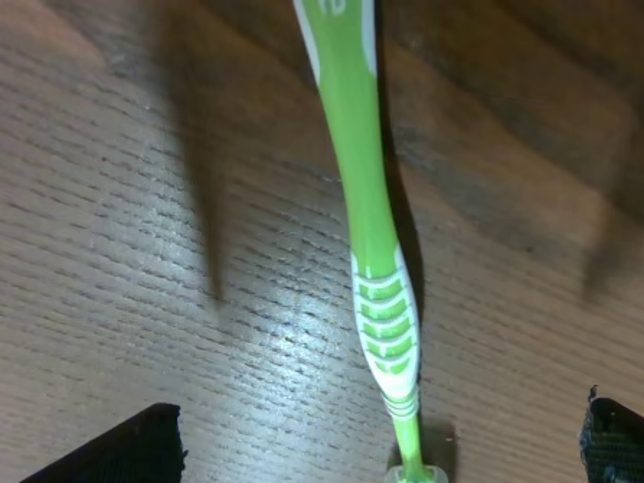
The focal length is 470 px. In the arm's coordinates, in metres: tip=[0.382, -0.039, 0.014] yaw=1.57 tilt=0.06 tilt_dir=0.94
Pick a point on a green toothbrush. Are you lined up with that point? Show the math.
Green toothbrush: at (334, 20)
Going straight down, the gripper lands at: (365, 380)
Offset right in the picture ≈ -0.005 m
Offset up in the picture ≈ 0.073 m
Picture right, in the arm's axes = (cos(yaw), sin(yaw)) = (cos(1.57), sin(1.57)) = (0.001, 1.000)
Picture up, in the arm's axes = (-sin(yaw), cos(yaw)) = (-1.000, 0.001)
Move = offset right · picture right + offset up · picture up = -0.005 · (0.001, 1.000) + 0.073 · (-1.000, 0.001) = (-0.073, -0.005) m
Goal = tip + move = (0.382, -0.039) + (-0.073, -0.005) = (0.309, -0.044) m
Distance to move = √((-0.073)² + (-0.005)²) = 0.073 m
Lined up (within 0.02 m)? 0.073 ≥ 0.02, so no
